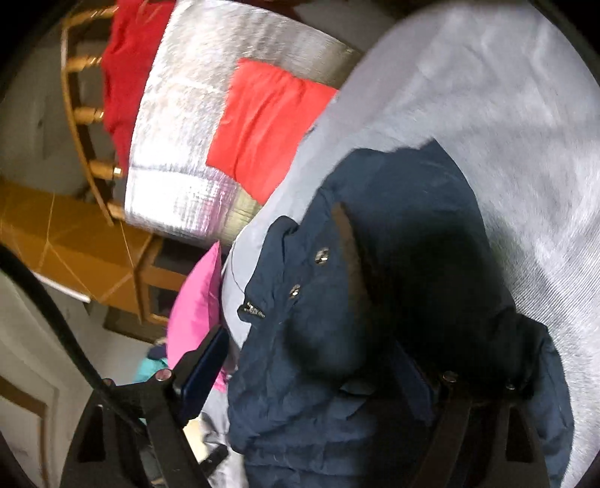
Question: Give the depth of the point at (189, 164) relative to the camera. (Unit: cm)
Answer: 74.4

Question: camera-to-point at (171, 93) minus camera-to-point at (338, 119)? (Unit: cm)
Answer: 16.7

Question: the point at (144, 317) or the point at (460, 270) nearer to camera
Answer: point at (460, 270)

Question: Order the point at (190, 327) and the point at (188, 262) by distance to the camera: which is closest?
Answer: point at (190, 327)

Question: how far is the point at (171, 93) from the point at (188, 262) in real life
(Unit: cm)
Answer: 73.4

